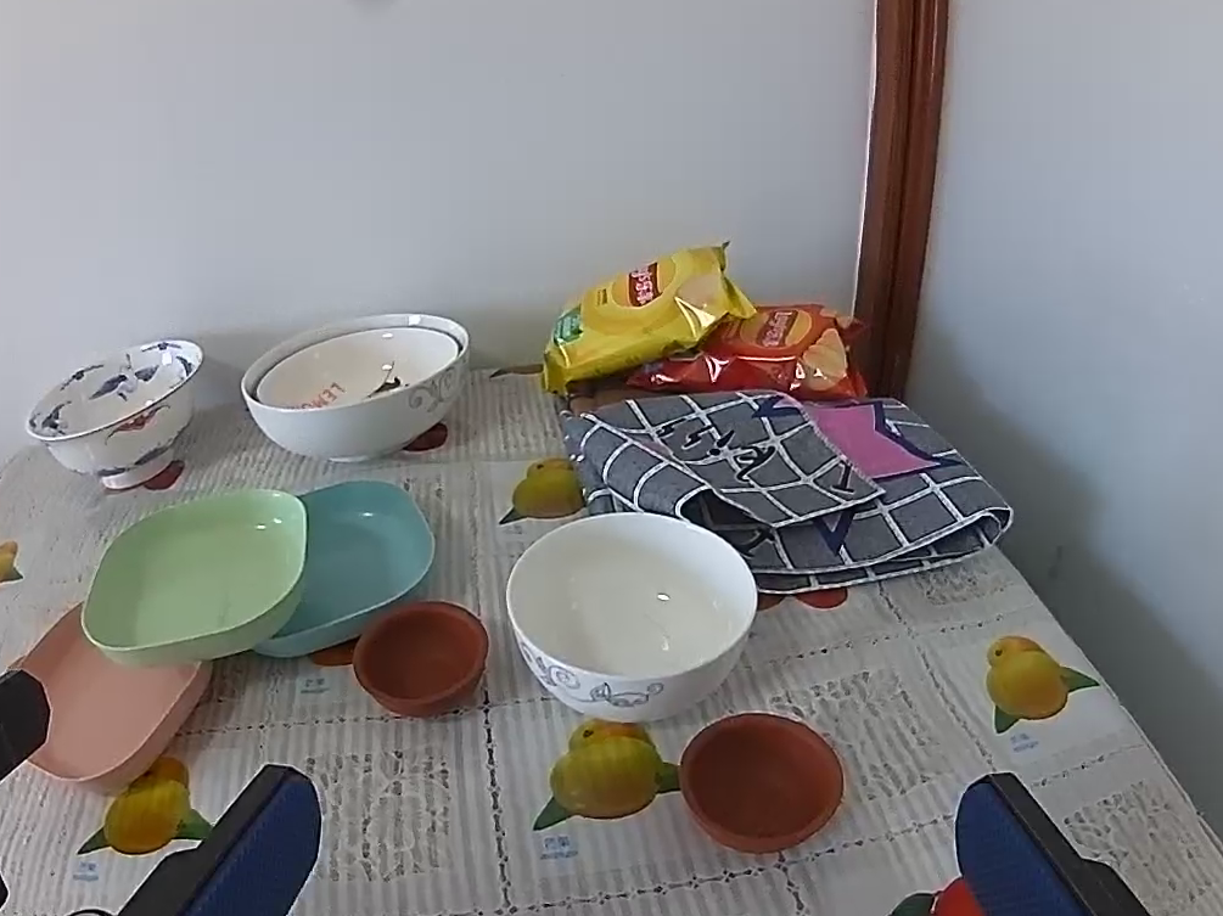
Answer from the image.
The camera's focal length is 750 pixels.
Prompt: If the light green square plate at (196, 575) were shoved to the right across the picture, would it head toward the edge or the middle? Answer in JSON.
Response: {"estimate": "the middle"}

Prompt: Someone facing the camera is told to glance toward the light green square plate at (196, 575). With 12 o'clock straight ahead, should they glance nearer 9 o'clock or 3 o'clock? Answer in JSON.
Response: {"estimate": "3 o'clock"}

